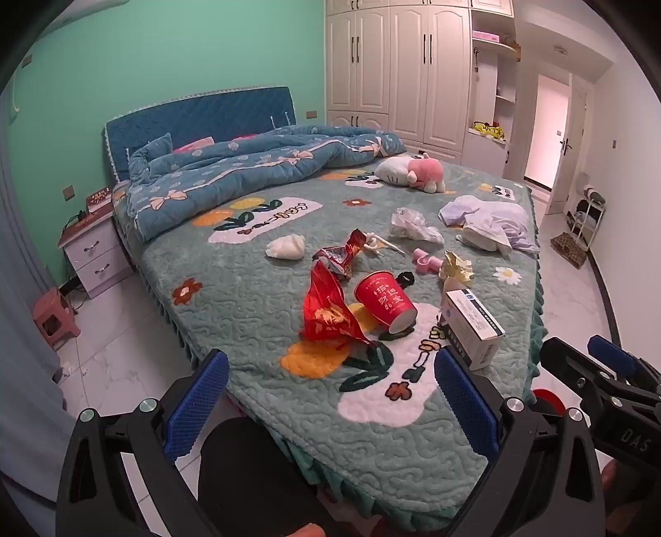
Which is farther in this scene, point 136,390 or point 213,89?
point 213,89

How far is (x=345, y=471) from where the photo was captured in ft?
0.757

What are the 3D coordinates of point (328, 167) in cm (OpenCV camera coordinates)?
(-0.5, -57.0, 114.8)

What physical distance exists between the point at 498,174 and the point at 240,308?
7.861 feet

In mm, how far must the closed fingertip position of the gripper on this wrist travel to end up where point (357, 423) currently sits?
193

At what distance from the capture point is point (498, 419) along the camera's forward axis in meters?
0.060

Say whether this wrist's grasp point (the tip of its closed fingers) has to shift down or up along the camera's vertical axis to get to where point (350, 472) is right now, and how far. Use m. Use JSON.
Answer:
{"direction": "down", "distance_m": 0.176}

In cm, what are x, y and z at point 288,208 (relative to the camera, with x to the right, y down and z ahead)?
(-12.3, -22.9, 73.9)

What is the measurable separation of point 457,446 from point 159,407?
0.958 ft

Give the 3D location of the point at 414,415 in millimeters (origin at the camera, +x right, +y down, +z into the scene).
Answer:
(100, 155, 260)

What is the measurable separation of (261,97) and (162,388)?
234.6cm

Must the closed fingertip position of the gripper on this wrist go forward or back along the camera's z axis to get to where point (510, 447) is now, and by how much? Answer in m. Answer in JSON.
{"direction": "back", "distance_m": 0.084}

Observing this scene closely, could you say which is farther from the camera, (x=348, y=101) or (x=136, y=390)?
(x=348, y=101)

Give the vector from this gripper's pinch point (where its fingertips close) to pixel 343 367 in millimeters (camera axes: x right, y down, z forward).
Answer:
(19, 76, 197)

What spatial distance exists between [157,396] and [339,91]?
10.221 feet

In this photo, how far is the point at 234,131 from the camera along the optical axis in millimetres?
1776

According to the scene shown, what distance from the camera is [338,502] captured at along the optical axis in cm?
22.6

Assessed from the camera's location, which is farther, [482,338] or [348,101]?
[348,101]

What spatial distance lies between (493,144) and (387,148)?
1.246 metres

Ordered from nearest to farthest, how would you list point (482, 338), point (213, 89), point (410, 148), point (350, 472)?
point (350, 472) < point (482, 338) < point (213, 89) < point (410, 148)

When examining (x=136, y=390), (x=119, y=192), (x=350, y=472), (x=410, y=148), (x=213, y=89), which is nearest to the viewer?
(x=350, y=472)

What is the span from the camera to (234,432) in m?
0.286

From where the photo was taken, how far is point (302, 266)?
19.92 inches

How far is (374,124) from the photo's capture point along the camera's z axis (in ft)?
7.513

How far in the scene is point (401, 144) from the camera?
1.432 metres

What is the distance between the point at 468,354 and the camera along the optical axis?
28.6 cm

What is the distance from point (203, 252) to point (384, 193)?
0.633 m
